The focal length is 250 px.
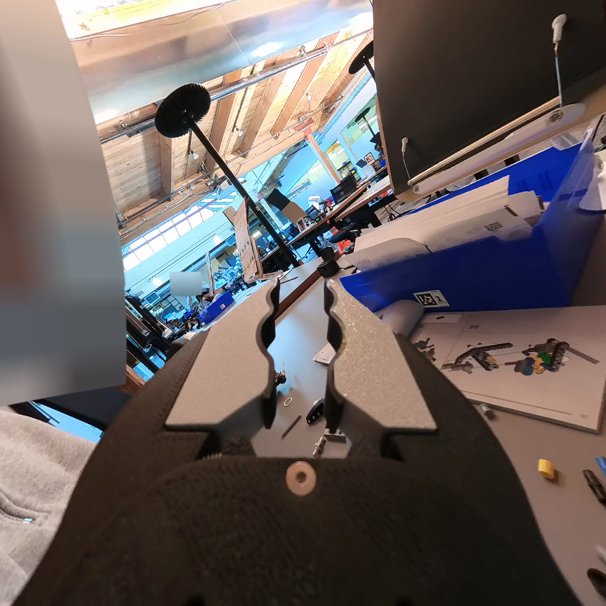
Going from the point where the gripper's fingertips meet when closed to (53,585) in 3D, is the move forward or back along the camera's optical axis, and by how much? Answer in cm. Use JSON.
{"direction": "back", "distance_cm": 11.2}

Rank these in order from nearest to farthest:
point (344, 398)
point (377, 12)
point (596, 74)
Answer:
point (344, 398), point (596, 74), point (377, 12)

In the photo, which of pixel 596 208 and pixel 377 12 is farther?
pixel 377 12

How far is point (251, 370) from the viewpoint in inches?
3.06

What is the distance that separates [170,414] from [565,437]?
24.8 cm

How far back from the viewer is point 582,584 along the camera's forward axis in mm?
126

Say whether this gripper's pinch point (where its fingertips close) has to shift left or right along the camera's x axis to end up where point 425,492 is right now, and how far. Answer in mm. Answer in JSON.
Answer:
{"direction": "right", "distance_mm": 23}

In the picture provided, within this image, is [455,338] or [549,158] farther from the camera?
[549,158]

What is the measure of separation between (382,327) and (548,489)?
0.176 metres

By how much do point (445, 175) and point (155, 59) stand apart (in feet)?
9.609

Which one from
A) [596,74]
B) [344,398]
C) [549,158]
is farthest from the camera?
[549,158]

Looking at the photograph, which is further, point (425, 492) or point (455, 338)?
point (455, 338)

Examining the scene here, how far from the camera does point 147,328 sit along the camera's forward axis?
56.15 inches

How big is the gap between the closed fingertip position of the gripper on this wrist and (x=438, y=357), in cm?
22.8

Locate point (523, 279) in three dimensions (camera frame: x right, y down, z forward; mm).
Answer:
(218, -23, 252)

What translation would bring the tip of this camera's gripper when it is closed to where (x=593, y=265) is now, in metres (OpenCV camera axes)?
(0.308, -0.025, 0.117)

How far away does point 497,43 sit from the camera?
0.315m

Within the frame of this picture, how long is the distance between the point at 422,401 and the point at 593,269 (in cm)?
34.2

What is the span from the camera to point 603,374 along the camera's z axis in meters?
0.185

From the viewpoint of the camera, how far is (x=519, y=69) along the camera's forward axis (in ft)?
0.990

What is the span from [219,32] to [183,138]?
8.169ft

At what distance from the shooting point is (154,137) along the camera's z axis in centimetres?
411.9

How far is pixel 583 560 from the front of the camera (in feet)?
0.431

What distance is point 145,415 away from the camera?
0.065 meters

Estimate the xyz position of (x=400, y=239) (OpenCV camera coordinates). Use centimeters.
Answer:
(11.3, -7.5, 29.6)

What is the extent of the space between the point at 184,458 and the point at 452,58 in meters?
0.547

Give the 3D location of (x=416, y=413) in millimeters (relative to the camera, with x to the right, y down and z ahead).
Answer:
(30, 29, 66)
